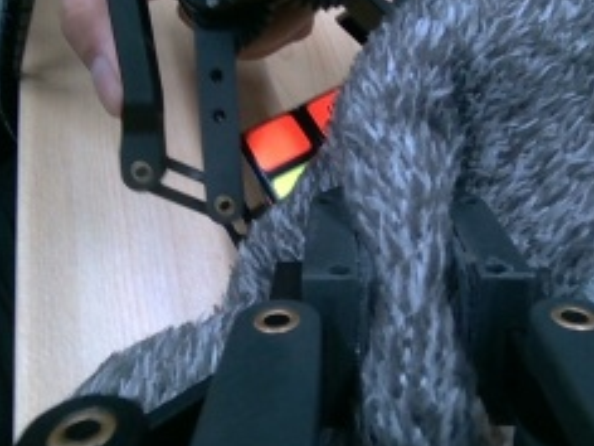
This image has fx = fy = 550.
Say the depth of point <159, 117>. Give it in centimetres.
Depth: 14 centimetres.

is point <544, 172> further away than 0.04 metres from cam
yes

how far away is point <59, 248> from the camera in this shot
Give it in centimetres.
Estimated at 22 centimetres.

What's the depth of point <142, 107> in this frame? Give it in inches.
The depth is 5 inches.

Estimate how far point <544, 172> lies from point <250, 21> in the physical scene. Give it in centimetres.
Estimated: 9 centimetres.

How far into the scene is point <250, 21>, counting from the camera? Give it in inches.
That's 6 inches.

